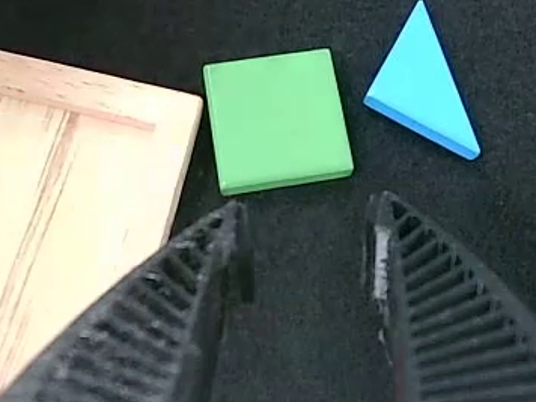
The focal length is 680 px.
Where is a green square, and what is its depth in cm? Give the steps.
Pixel: (279, 133)
Edges: (269, 56), (287, 185)
Size in the image = sqrt((287 - 269)^2 + (185 - 56)^2) = 130 px
Actual size: about 3.6 cm
Distance from the camera = focal length * actual size / size in the image = 680 * 3.6 / 130 = 18.8 cm
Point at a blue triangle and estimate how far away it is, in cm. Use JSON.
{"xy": [413, 91], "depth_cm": 18.7}
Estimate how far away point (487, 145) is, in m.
0.19
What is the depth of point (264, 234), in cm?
18.1
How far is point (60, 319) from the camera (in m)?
0.17
